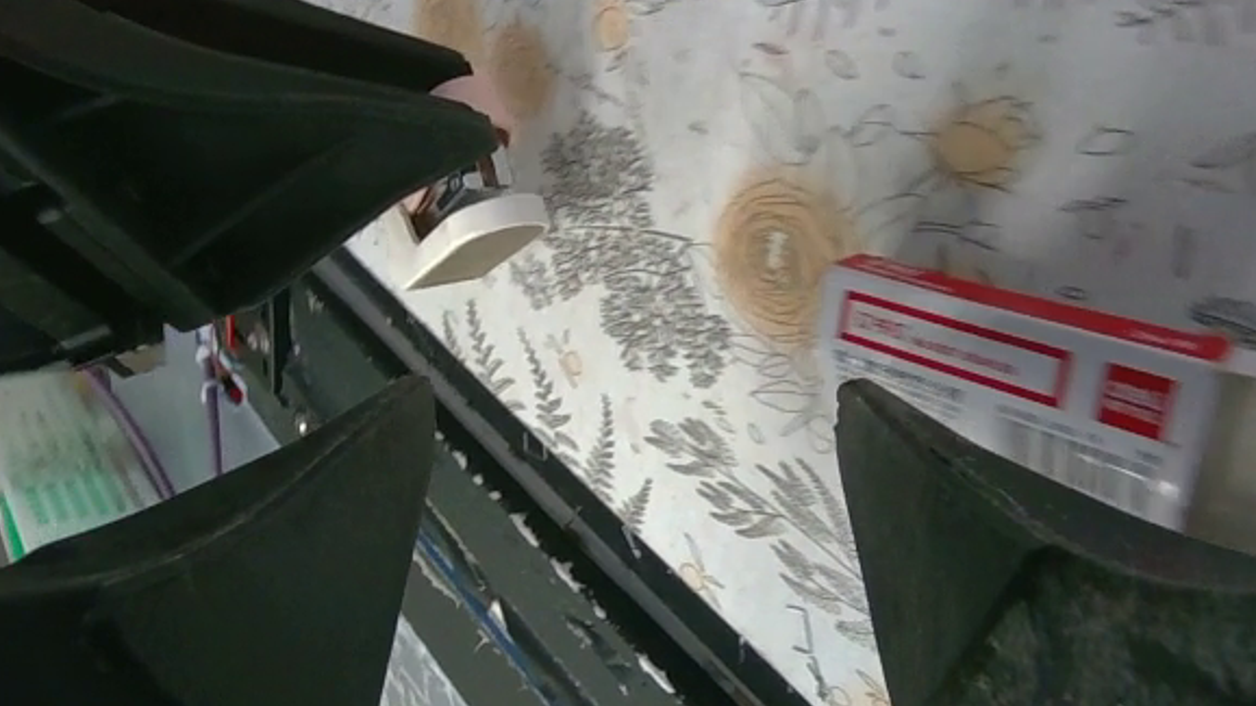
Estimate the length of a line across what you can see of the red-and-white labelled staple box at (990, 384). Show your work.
Actual size ≈ 6.6 cm
Opposite edges: (825, 346), (1210, 436)
Apparent size = sqrt((1210 - 825)^2 + (436 - 346)^2) = 395 px
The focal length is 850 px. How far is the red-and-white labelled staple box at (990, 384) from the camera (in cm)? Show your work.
Distance from the camera = focal length * actual size / apparent size = 850 * 6.6 / 395 = 14.2 cm
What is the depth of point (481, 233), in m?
0.217
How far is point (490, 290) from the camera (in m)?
0.293
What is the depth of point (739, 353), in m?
0.215
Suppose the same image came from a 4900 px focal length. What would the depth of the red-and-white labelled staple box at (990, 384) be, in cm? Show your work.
Distance from the camera = focal length * actual size / apparent size = 4900 * 6.6 / 395 = 81.9 cm
